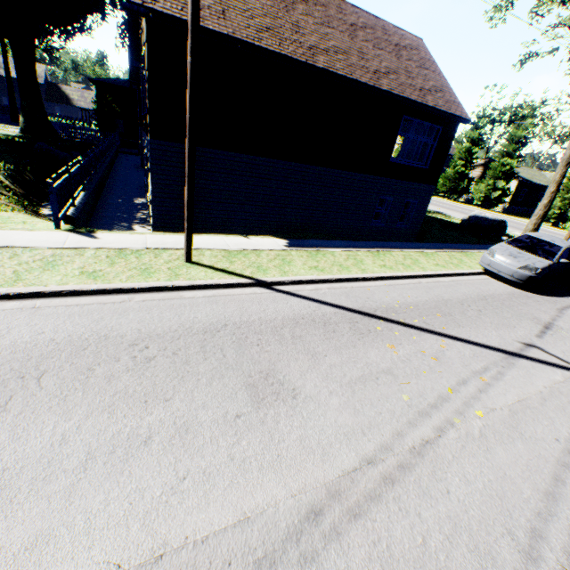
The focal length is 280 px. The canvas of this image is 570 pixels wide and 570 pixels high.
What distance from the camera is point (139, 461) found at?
2.82 m

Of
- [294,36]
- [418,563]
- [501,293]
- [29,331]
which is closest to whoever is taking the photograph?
[418,563]

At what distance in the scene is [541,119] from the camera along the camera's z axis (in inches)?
2151

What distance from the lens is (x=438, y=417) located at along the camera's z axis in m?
4.01

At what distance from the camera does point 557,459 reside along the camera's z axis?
12.1ft

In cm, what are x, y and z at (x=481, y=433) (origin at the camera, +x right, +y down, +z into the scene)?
(267, 202, 388)

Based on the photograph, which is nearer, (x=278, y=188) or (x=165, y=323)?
(x=165, y=323)

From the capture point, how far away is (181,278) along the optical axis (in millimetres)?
6219

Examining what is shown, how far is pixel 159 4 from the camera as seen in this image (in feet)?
28.1

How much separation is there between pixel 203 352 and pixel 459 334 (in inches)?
214

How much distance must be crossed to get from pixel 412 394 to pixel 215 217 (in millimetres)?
10301

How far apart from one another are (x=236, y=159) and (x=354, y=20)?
10.4 m

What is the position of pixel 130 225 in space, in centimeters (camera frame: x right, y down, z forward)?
(-651, -250, 1201)

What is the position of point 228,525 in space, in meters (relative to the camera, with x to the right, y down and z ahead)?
(-0.49, 2.09, 2.49)

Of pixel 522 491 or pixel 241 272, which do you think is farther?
pixel 241 272

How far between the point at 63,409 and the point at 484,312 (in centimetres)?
904

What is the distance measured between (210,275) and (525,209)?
53806 millimetres

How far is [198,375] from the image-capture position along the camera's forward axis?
3.96 m

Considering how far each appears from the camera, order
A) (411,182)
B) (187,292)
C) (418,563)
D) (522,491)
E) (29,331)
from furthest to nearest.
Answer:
(411,182)
(187,292)
(29,331)
(522,491)
(418,563)

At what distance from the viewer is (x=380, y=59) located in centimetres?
1370

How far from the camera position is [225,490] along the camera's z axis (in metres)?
2.73

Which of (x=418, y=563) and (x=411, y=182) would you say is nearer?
(x=418, y=563)

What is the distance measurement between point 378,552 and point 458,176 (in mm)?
50327
